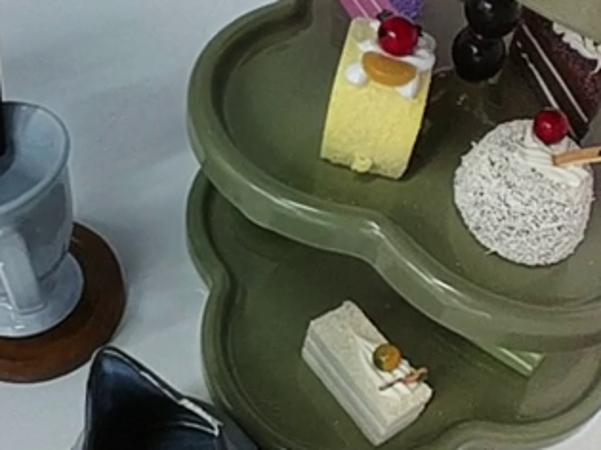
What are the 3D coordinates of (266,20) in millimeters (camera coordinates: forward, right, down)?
(295, -15, -95)

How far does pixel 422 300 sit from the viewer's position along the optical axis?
22.1 centimetres

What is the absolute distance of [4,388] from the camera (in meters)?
0.321

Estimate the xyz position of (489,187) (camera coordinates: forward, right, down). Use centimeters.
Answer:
(23.2, 6.9, -1.3)

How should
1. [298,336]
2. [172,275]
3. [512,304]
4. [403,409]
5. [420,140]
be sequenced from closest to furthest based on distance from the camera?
[512,304] → [420,140] → [403,409] → [298,336] → [172,275]

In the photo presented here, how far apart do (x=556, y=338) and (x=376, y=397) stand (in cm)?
10.9

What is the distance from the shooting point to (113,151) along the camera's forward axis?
0.439 metres

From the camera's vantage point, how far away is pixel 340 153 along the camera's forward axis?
0.810 feet

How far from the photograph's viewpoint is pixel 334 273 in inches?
15.09

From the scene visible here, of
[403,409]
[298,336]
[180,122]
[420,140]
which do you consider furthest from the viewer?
[180,122]

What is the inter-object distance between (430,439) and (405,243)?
140mm

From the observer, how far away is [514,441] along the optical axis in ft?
1.030

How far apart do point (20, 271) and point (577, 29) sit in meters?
0.238

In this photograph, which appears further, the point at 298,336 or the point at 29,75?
the point at 29,75

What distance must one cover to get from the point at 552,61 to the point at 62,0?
18.19 inches

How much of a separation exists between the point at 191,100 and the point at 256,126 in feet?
0.093

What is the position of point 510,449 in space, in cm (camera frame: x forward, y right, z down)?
(31.9, 11.1, 11.6)

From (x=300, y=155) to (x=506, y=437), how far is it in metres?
0.181

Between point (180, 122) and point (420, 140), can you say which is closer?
point (420, 140)

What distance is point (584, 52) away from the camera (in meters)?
0.270

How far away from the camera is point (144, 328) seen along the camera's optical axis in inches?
13.94

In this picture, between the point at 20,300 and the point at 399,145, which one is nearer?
the point at 399,145

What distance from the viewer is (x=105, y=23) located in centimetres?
54.0
